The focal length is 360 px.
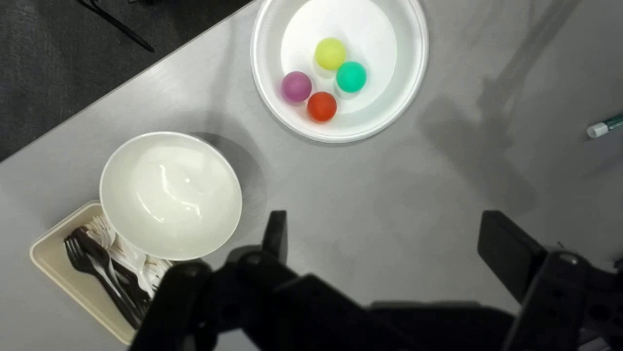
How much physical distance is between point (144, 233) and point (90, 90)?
0.95 meters

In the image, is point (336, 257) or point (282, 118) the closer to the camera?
point (282, 118)

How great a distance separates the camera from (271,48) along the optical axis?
46.1 centimetres

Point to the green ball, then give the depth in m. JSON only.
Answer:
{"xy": [352, 77], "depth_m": 0.448}

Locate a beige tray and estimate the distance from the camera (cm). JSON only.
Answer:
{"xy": [78, 287], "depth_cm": 52.6}

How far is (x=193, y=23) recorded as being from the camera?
114.9 cm

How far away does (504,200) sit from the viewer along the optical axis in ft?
1.82

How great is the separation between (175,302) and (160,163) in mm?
439

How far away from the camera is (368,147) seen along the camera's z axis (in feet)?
1.70

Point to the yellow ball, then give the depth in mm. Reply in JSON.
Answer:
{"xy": [330, 54], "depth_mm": 440}

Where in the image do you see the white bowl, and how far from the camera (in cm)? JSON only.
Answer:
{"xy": [170, 195], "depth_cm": 51.2}

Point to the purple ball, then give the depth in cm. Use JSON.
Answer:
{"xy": [296, 87], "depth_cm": 44.6}

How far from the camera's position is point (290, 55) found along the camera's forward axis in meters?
0.47

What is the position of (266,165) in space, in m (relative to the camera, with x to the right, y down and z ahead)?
(-0.067, -0.016, 0.522)

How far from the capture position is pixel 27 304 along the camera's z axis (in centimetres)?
58.0

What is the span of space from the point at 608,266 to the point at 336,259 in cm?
46.4

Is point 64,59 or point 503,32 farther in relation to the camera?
point 64,59

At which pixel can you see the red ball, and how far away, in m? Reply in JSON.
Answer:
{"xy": [321, 107], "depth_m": 0.455}

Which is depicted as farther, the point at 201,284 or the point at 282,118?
the point at 282,118

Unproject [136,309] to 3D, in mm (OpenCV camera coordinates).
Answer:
(-278, 208, 564)

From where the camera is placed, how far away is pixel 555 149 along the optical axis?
53.1cm

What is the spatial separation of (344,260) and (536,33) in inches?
16.61

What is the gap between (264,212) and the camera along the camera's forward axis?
546mm
